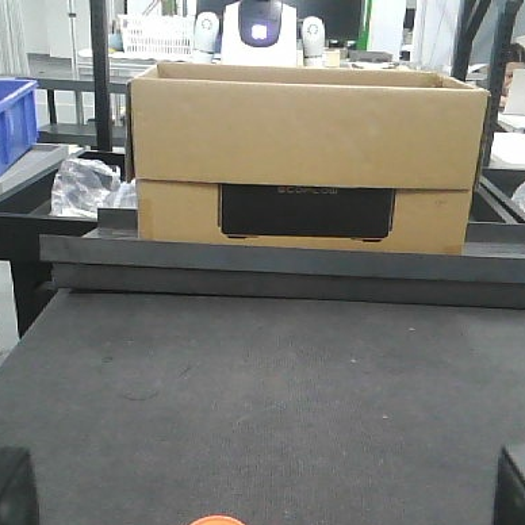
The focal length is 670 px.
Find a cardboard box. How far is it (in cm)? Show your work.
Pixel: (338, 138)
Edges: (134, 150), (477, 163)
Apparent span = √((477 - 134)² + (163 - 150)²) = 343 px
Real span ≈ 45.5 cm
Depth = focal length × real span / apparent span = 670 × 45.5 / 343 = 88.9 cm
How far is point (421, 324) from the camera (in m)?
0.90
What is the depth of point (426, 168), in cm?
90.3
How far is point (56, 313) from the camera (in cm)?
89.9
